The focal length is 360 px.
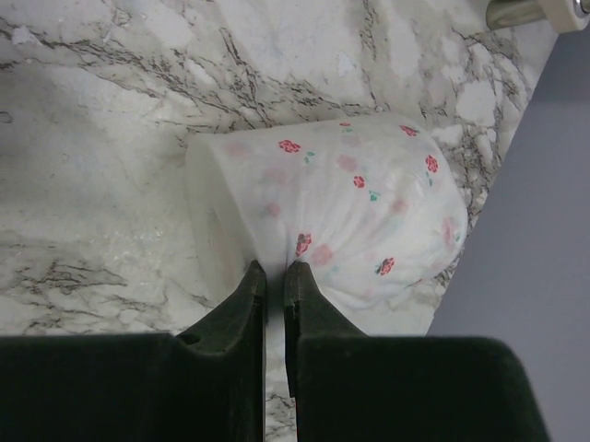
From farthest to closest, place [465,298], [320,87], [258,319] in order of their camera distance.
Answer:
1. [465,298]
2. [320,87]
3. [258,319]

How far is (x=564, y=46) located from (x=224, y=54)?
0.37 m

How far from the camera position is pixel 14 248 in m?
0.18

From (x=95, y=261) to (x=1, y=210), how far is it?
0.05m

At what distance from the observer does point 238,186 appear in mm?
146

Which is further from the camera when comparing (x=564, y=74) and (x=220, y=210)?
(x=564, y=74)

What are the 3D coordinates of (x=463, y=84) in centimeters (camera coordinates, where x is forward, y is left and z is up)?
(30.5, -14.1, 11.7)

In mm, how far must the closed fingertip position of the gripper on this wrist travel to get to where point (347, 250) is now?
29

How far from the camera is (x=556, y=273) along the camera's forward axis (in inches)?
12.88

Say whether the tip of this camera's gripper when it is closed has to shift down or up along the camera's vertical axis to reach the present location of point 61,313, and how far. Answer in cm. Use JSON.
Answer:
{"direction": "down", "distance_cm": 3.1}

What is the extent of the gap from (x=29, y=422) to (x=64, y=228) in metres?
0.19

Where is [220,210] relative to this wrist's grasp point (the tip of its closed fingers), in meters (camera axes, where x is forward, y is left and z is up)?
(0.010, 0.026, 0.024)

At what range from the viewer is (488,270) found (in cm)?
37.7

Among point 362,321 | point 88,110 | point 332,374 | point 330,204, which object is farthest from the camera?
point 362,321

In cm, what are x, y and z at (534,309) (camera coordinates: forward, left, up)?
(33.3, -22.0, -8.1)

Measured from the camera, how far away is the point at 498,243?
37.6cm

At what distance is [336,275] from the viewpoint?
154mm

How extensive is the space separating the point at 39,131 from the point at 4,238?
2.19 inches

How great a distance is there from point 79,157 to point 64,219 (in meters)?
0.03

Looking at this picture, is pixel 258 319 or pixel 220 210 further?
pixel 220 210

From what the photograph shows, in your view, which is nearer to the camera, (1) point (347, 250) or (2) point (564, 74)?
(1) point (347, 250)

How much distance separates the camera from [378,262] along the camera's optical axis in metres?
0.16

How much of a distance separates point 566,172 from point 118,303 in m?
0.40

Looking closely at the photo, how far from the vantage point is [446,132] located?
0.31 metres

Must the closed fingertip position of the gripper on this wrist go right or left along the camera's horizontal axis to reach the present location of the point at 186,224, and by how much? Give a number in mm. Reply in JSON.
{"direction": "left", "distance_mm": 60}

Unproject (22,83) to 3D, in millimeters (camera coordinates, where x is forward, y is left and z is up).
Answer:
(164, 125, 64)

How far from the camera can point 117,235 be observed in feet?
0.66
